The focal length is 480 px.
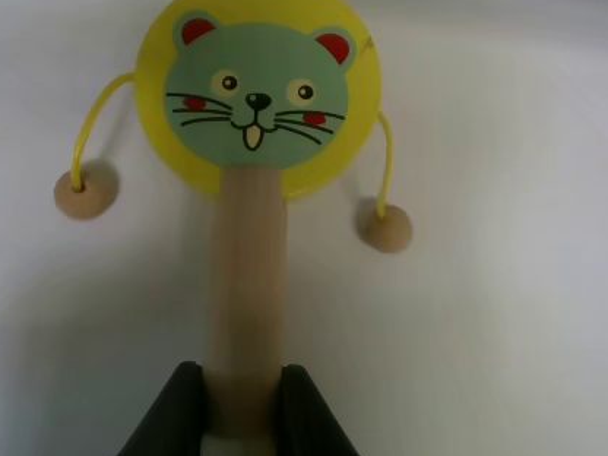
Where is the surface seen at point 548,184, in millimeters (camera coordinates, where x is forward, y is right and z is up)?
(147, 69, 12)

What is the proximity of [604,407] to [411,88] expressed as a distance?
0.322 feet

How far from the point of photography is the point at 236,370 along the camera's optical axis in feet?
0.272

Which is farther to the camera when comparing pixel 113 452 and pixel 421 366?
pixel 421 366

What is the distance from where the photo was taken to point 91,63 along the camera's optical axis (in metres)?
0.113

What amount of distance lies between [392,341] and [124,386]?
0.064 m

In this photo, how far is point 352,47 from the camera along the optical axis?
0.340 feet

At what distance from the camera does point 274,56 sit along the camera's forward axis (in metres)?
0.100

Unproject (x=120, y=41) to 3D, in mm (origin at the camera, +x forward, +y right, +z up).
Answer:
(116, -47, 48)

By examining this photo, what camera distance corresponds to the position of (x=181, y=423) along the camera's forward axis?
0.070 meters

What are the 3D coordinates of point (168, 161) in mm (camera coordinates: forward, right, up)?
(96, -28, 14)

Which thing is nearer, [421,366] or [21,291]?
[21,291]

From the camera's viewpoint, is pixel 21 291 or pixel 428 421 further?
pixel 428 421

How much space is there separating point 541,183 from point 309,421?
0.349 ft

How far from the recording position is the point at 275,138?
0.097 m

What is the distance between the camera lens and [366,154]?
0.431 feet

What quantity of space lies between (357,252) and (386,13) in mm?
72

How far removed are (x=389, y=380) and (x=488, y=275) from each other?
0.131 ft

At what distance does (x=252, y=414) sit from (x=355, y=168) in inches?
2.79

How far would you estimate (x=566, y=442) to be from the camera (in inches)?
5.07

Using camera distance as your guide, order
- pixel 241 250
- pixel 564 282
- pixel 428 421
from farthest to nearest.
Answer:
1. pixel 564 282
2. pixel 428 421
3. pixel 241 250

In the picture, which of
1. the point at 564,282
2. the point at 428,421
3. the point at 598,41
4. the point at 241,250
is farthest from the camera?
the point at 598,41

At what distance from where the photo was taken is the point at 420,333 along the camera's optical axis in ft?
0.406
